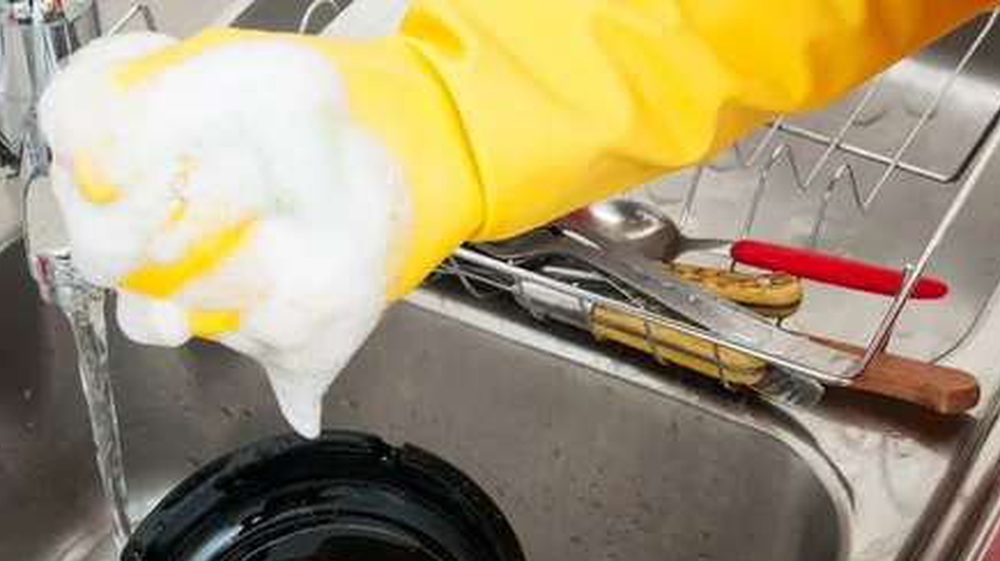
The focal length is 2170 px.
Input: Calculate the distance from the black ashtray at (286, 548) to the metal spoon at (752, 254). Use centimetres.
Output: approximately 23.6 cm
